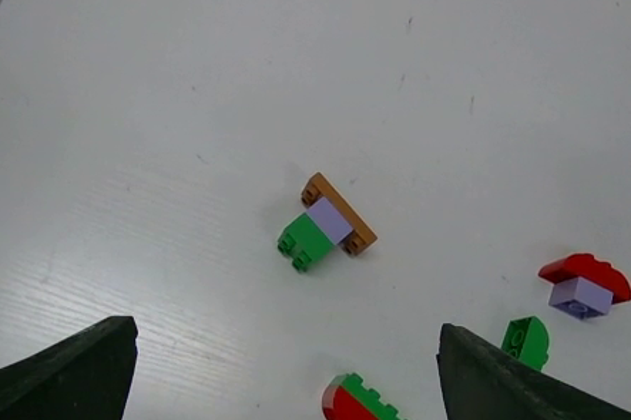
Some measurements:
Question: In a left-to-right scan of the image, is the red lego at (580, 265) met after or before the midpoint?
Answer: after

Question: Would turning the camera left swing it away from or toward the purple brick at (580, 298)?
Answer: away from

